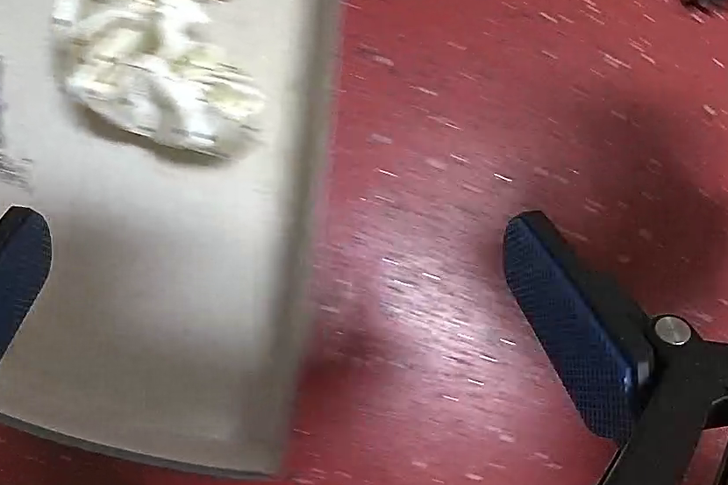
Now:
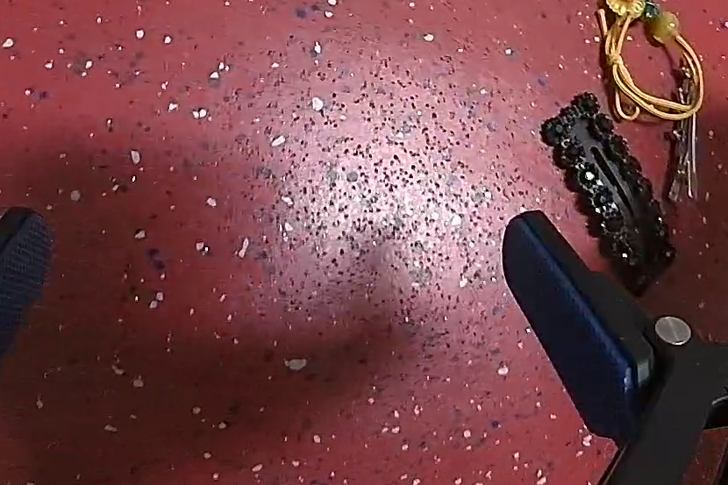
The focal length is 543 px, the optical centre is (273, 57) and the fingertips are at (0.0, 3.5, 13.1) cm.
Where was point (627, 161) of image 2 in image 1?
out of view
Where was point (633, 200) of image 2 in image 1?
out of view
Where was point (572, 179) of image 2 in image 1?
out of view
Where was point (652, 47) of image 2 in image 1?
out of view
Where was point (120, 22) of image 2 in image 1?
[527, 161]
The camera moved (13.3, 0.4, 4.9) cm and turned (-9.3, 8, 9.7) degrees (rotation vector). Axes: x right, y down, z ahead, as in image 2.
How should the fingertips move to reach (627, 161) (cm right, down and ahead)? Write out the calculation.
In image 1: out of view, so can't triangulate
Estimated depth ≈ 16.6 cm
Right of the camera ≈ 13.0 cm
Down from the camera ≈ 3.8 cm
Offset = (right, down, depth) - fingertips = (13.0, 3.8, 16.6) - (0.0, 3.5, 13.1) = (13.0, 0.3, 3.5) cm
Would closing now pinch that exact spot? no
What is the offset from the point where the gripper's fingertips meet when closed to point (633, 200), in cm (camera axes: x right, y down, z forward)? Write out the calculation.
In image 1: out of view, so can't triangulate
Estimated depth ≈ 16.3 cm
Right of the camera ≈ 13.3 cm
Down from the camera ≈ 5.3 cm
Offset = (right, down, depth) - fingertips = (13.3, 5.3, 16.3) - (0.0, 3.5, 13.1) = (13.3, 1.8, 3.2) cm
Would closing now pinch that exact spot? no
